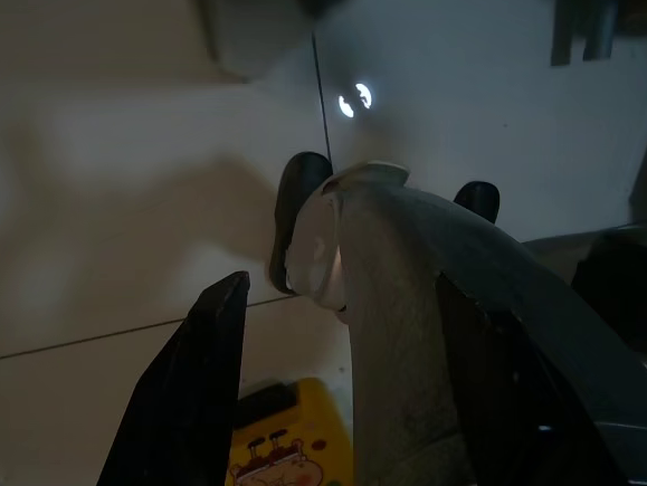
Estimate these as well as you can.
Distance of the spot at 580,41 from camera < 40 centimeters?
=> nope
